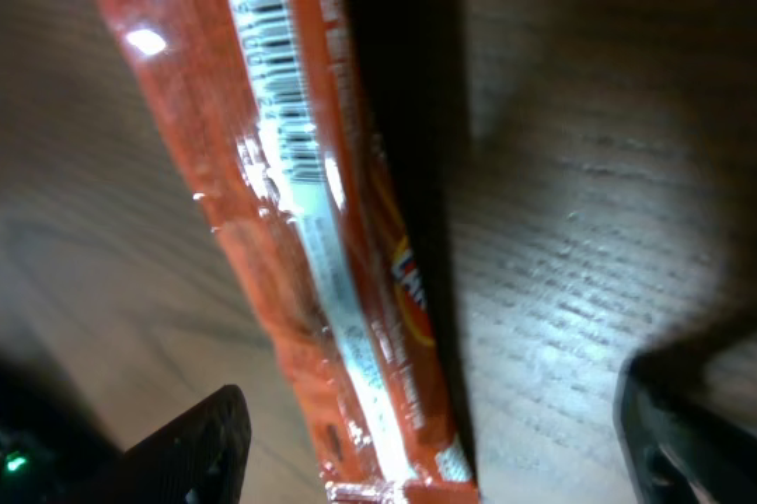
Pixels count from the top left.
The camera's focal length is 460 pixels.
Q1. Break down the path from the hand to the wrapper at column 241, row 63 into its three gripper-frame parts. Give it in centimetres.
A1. 2.7 left / 6.8 up / 0.1 forward

